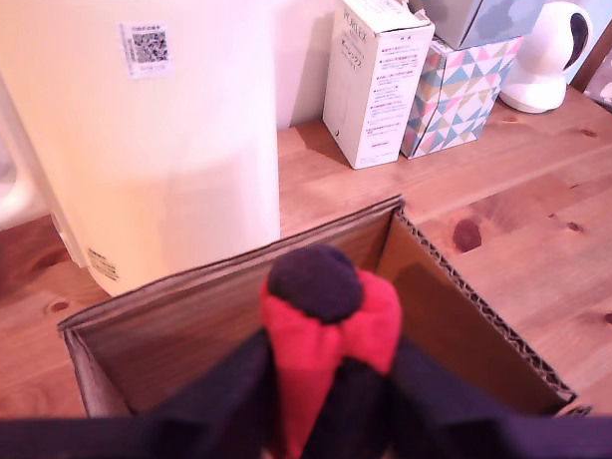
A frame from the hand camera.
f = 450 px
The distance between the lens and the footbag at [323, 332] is 9.2 centimetres.
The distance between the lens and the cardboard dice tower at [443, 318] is 20.4 centimetres.
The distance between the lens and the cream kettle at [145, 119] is 20.6 centimetres.
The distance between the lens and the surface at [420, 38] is 38.1 centimetres.
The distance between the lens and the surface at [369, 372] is 9.3 centimetres.
